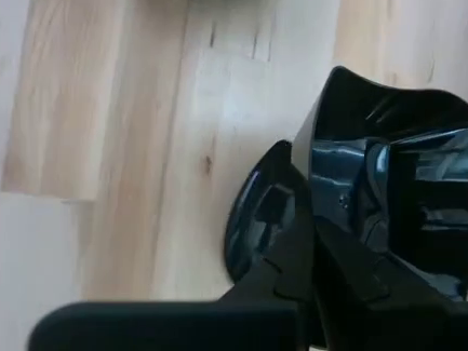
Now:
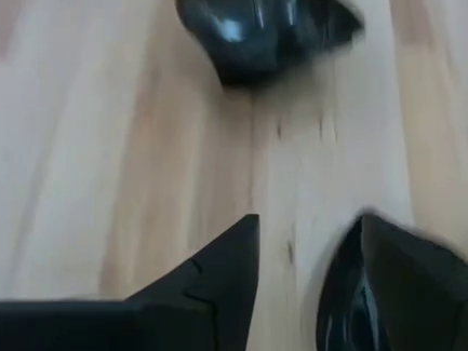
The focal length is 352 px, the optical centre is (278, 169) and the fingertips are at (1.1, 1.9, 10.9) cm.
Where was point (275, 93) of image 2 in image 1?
out of view
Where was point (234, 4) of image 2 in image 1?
out of view
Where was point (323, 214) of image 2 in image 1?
[244, 132]
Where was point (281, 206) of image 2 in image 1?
[204, 118]
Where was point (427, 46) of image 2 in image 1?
out of view
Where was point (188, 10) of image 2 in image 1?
out of view
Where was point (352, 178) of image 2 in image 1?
[277, 102]
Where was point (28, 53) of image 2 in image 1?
out of view
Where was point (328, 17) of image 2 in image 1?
out of view
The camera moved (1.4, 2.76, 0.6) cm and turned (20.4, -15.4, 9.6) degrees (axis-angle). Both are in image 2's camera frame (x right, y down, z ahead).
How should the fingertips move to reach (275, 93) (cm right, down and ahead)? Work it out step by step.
Match in image 1: out of view, so can't triangulate
Depth by eye ≈ 23.4 cm
Right of the camera = (x - centre x) * depth / focal length = (275 - 278) * 23.4 / 352 = -0.2 cm
Down from the camera = (y - centre y) * depth / focal length = (93 - 169) * 23.4 / 352 = -5.1 cm
From the fingertips = (right, down, depth) - fingertips = (-0.2, -5.1, 23.4) - (1.1, 1.9, 10.9) = (-1.3, -7.0, 12.5) cm
Between the fingers? no
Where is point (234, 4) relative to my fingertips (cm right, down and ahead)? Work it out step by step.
Match in image 1: out of view, so can't triangulate
Depth by eye ≈ 20.6 cm
Right of the camera = (x - centre x) * depth / focal length = (234 - 278) * 20.6 / 352 = -2.6 cm
Down from the camera = (y - centre y) * depth / focal length = (4 - 169) * 20.6 / 352 = -9.7 cm
From the fingertips = (right, down, depth) - fingertips = (-2.6, -9.7, 20.6) - (1.1, 1.9, 10.9) = (-3.7, -11.6, 9.7) cm
Between the fingers? no
